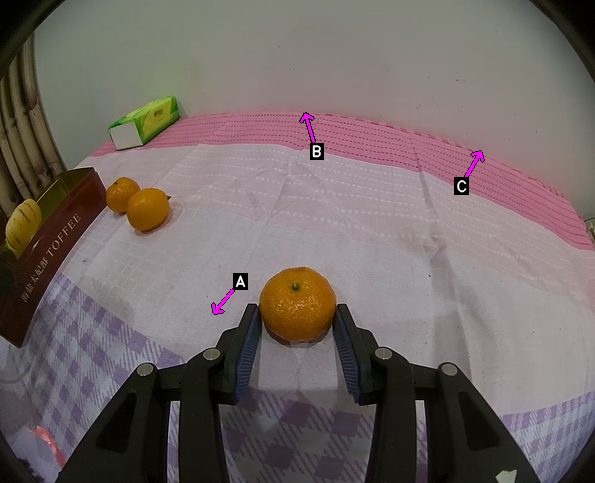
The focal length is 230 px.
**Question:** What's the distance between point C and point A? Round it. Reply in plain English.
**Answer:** Taking depth into account, point C and point A are 46 centimeters apart.

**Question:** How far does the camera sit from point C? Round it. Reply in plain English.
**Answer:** From the lens, point C is about 28 centimeters away.

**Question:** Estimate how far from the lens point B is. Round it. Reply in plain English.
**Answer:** The range from the camera to point B is 33 centimeters.

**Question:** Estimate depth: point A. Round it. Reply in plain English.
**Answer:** The distance between the lens and point A is 13 centimeters.

